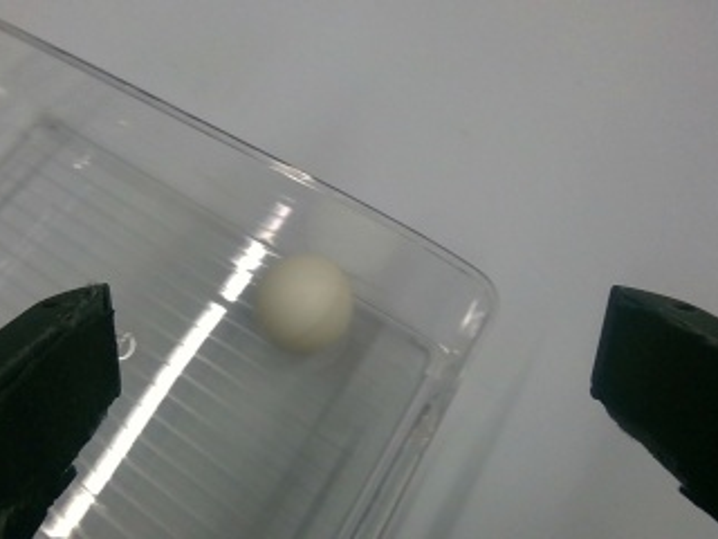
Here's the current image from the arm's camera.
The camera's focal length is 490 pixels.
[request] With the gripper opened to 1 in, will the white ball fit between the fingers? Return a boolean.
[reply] false
